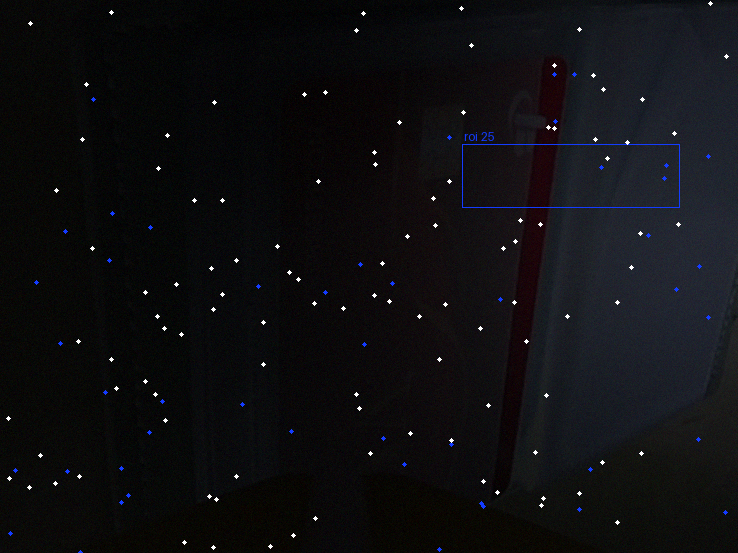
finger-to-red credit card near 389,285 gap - 2.9cm
